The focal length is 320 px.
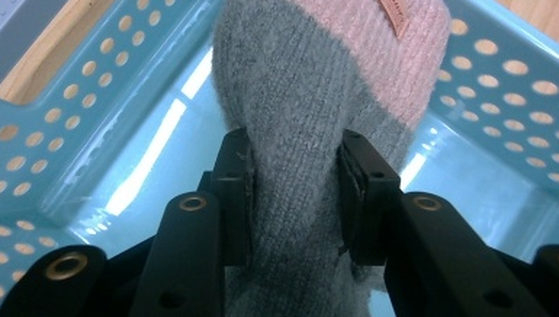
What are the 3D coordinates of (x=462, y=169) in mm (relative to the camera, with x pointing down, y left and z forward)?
(7, -117, 204)

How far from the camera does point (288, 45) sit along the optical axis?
0.103 meters

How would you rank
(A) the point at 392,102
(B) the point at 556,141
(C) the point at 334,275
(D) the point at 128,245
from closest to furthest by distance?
(C) the point at 334,275
(A) the point at 392,102
(B) the point at 556,141
(D) the point at 128,245

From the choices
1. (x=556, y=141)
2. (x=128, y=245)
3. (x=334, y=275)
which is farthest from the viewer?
(x=128, y=245)

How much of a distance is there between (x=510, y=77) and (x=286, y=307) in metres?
0.140

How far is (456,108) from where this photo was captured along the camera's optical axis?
18.5 centimetres

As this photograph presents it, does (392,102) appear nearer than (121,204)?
Yes

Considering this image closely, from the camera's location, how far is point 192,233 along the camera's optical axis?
65 millimetres

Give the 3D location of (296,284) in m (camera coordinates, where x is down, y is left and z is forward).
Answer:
(0.037, -0.005, 0.092)

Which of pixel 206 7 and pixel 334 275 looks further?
pixel 206 7

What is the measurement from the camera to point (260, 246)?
0.093 m

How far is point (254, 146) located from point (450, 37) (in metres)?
0.104

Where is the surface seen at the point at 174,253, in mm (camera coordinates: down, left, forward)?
(18, 20, 60)

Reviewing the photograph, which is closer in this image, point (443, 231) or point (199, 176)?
point (443, 231)

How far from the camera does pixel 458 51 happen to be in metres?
0.150

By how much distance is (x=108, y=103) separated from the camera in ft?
0.616

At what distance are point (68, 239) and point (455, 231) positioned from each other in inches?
8.07

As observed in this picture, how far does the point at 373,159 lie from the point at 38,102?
0.156m

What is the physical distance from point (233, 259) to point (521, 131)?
169mm

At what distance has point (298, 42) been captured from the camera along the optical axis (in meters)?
0.103

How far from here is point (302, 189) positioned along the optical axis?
3.68 inches

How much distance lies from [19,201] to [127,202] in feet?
0.182

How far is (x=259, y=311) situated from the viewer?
92 millimetres
